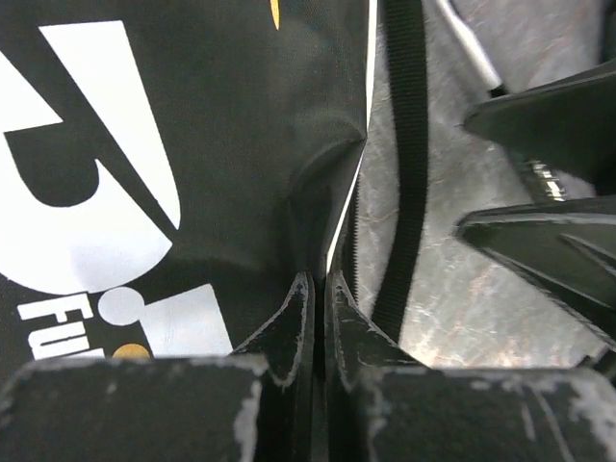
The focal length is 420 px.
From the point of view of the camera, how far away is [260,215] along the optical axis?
169 millimetres

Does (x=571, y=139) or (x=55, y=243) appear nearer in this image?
(x=55, y=243)

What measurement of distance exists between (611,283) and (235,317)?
5.50 inches

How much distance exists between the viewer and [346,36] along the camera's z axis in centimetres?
18.6

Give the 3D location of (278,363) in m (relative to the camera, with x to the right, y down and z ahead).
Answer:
(-0.005, 0.024, 0.076)

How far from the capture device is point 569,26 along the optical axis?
272 mm

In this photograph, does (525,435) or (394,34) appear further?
(394,34)

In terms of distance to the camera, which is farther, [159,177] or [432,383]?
[159,177]

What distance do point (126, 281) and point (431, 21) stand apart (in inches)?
7.61

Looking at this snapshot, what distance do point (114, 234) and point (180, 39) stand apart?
72 millimetres

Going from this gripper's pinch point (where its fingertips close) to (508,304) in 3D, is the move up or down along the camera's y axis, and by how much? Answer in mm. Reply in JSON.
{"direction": "down", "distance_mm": 29}

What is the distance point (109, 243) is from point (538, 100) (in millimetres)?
194

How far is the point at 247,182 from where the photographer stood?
0.166 metres

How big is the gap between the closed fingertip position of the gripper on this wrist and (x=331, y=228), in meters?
0.026

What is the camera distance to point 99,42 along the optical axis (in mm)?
139

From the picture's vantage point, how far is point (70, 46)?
0.136 meters

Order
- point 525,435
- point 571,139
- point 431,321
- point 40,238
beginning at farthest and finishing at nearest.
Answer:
1. point 431,321
2. point 571,139
3. point 40,238
4. point 525,435

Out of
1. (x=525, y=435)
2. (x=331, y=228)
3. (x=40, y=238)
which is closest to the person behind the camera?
(x=525, y=435)

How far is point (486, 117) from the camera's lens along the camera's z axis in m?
0.204

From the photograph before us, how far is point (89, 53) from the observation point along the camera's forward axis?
0.454ft

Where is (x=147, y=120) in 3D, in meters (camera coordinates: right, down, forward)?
(-0.056, -0.039, 0.148)

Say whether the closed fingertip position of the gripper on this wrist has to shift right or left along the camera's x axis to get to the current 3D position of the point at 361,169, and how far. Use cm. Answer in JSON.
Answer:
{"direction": "right", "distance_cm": 2.1}

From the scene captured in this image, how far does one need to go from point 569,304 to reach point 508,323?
0.423ft

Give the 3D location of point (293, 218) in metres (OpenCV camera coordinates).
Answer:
(-0.006, -0.005, 0.175)

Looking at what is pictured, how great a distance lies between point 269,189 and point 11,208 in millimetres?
86

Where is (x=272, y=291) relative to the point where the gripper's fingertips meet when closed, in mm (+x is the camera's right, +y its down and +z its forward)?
(-19, 6, 24)

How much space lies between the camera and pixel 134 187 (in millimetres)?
149
